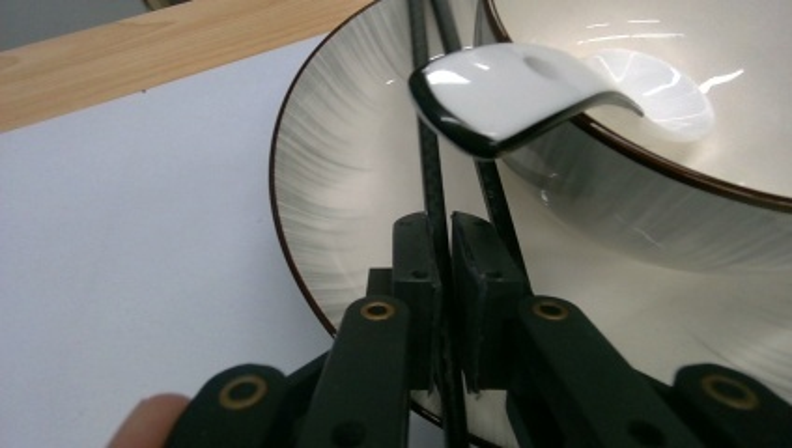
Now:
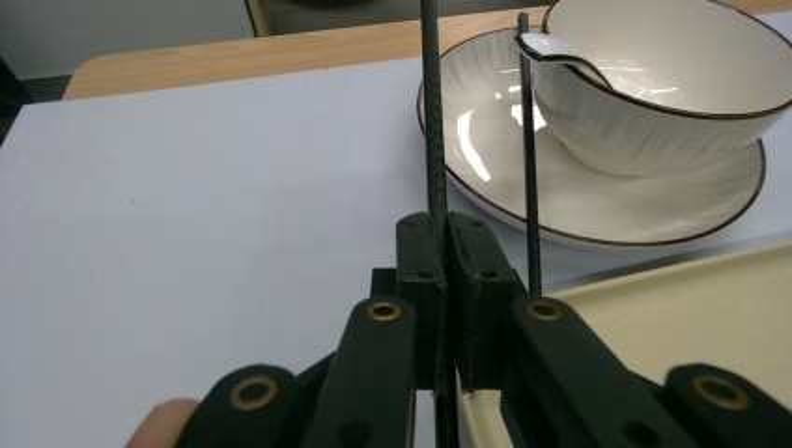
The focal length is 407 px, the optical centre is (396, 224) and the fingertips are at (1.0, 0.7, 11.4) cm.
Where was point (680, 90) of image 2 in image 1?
[750, 75]
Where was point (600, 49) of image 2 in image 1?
[591, 8]
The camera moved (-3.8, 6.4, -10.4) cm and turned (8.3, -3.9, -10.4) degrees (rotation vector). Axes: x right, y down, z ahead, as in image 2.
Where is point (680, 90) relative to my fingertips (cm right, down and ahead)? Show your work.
In image 1: (750, 75)
Lens distortion: small
With the camera's turn undone = (750, 75) rotated by (-8.3, 3.9, 10.4) degrees = (806, 201)
Shift in x = 806 - 680 = 126 px
Pixels from centre = 806 - 396 = 410 px
Depth = (focal length * move right - pixels from centre * move ahead) / shift = (407 * (-3.8) - 410 * (-10.4)) / 126 = (-1546.6 - (-4264)) / 126 = 2717.4 / 126 = 21.6 cm
Right of the camera: about 15.3 cm
Down from the camera: about -7.2 cm
From the fingertips = (right, down, depth) - fingertips = (15.3, -7.2, 21.6) - (1.0, 0.7, 11.4) = (14.3, -7.9, 10.2) cm
Between the fingers? no
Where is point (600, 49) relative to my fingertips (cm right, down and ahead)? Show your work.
In image 1: (591, 8)
Lens distortion: small
With the camera's turn undone = (591, 8) rotated by (-8.3, 3.9, 10.4) degrees = (644, 111)
Shift in y = 111 - 49 = 62 px
Pixels from centre = 111 - 224 = -113 px
Depth = (focal length * move down - pixels from centre * move ahead) / shift = (407 * 6.4 - (-113) * (-10.4)) / 62 = (2604.8 - 1175.2) / 62 = 1429.6 / 62 = 23.1 cm
Right of the camera: about 11.7 cm
Down from the camera: about -10.1 cm
From the fingertips = (right, down, depth) - fingertips = (11.7, -10.1, 23.1) - (1.0, 0.7, 11.4) = (10.7, -10.8, 11.7) cm
Between the fingers? no
